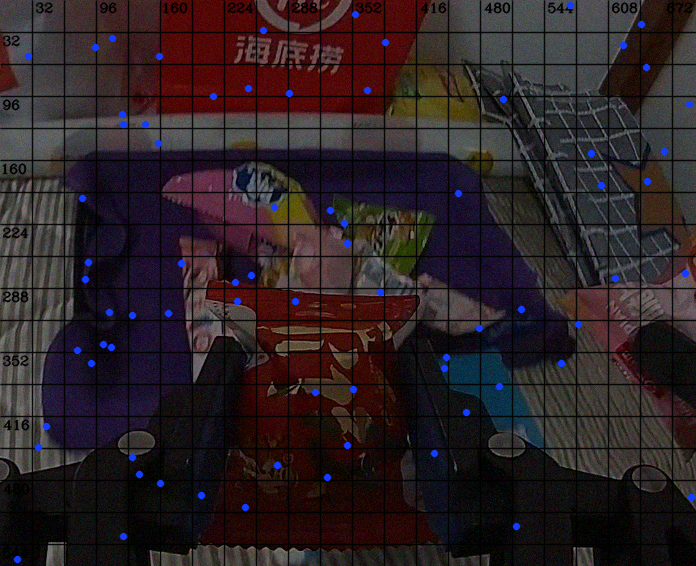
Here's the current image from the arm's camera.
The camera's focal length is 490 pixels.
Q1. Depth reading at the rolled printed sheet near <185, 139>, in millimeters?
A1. approximately 356mm

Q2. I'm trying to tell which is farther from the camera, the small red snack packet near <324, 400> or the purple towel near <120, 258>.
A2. the purple towel

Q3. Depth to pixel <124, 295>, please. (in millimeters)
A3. approximately 301mm

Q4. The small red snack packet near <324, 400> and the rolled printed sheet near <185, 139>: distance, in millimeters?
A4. approximately 312mm

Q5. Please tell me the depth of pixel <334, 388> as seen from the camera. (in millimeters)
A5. approximately 103mm

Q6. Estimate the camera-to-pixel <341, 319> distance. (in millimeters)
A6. approximately 118mm

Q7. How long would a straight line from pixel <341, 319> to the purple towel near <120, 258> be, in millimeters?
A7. approximately 251mm

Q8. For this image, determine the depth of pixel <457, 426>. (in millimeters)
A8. approximately 86mm

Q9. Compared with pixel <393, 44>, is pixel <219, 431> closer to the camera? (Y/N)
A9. Y

